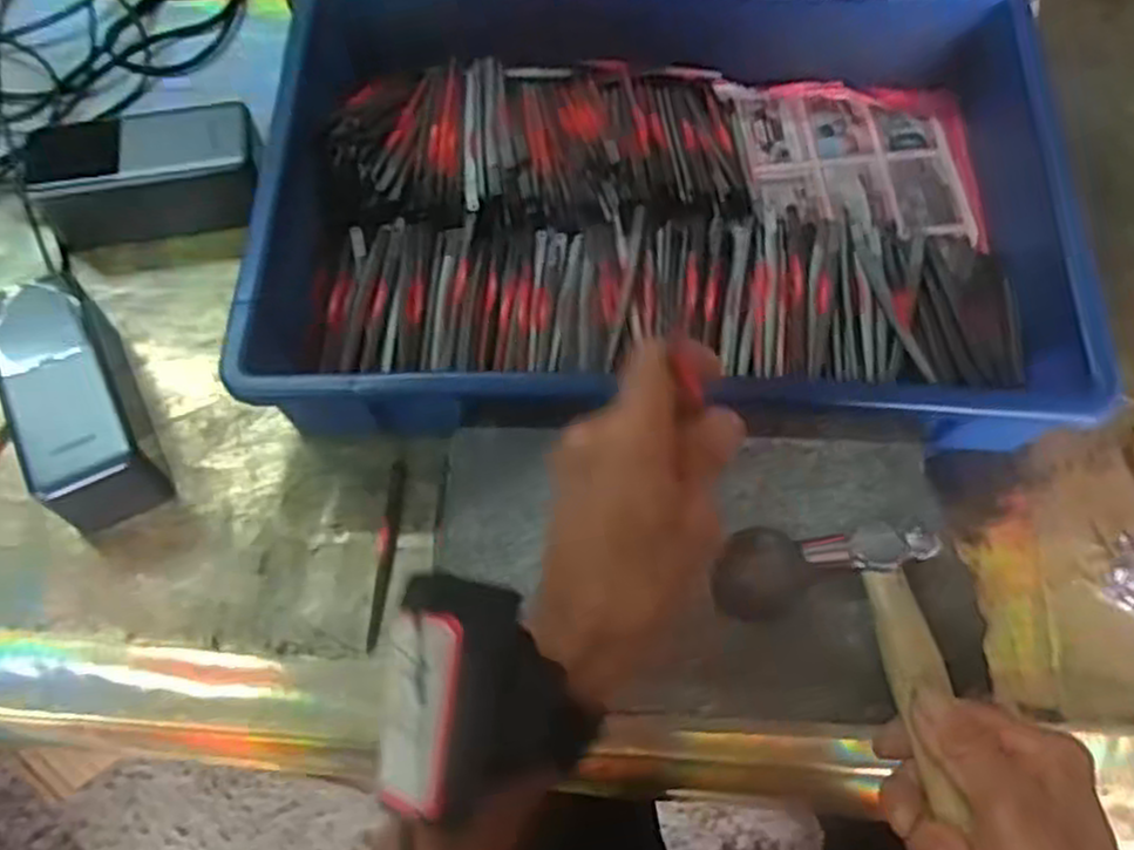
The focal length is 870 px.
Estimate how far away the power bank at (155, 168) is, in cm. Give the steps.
Edges: (22, 177), (260, 142)
Real size ~ 14.2 cm
Apparent size = sqrt((260 - 22)**2 + (177 - 142)**2) = 241 px
Distance = focal length * real size / apparent size = 870 * 14.2 / 241 = 51.3 cm
